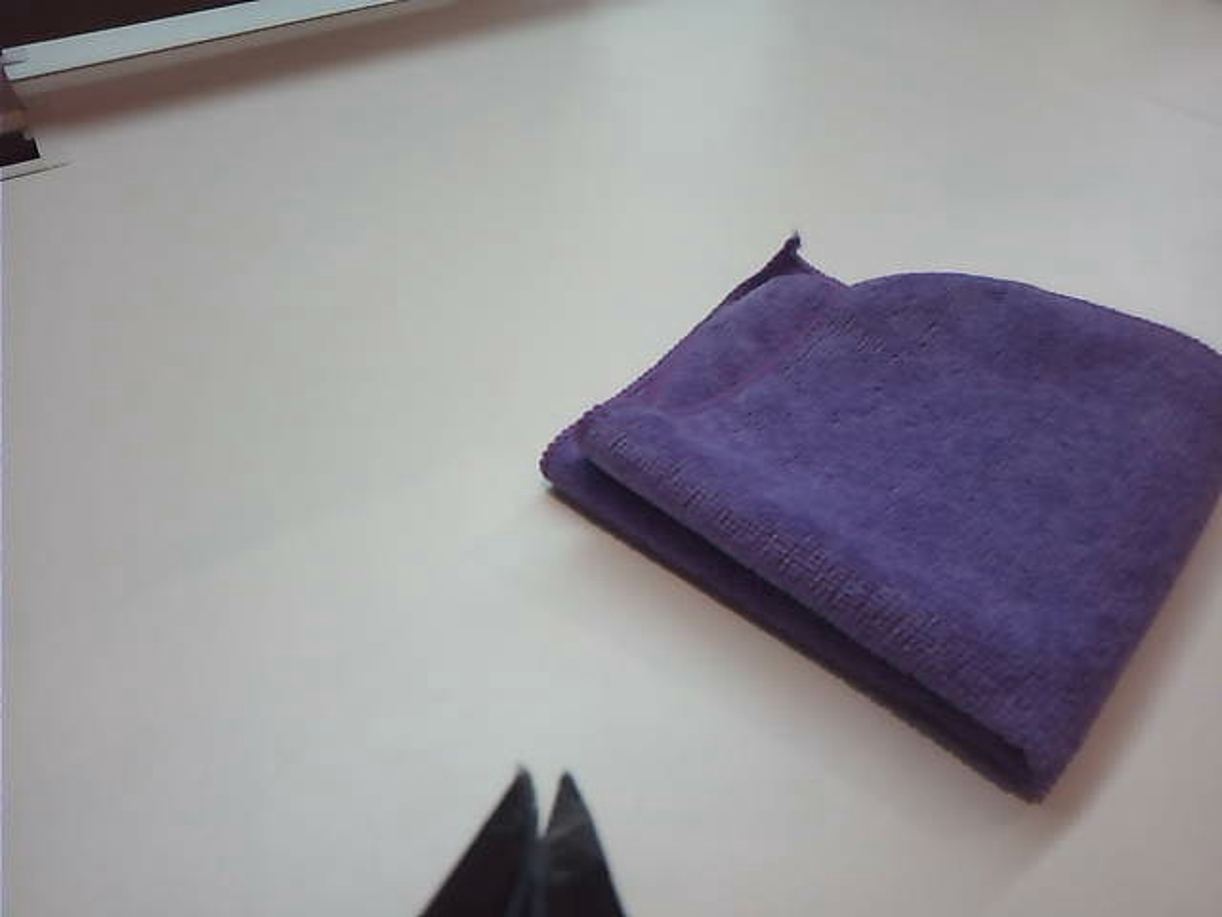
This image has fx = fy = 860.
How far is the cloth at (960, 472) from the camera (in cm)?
25.2
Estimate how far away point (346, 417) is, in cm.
29.5
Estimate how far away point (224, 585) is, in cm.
24.3
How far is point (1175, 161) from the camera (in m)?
0.41
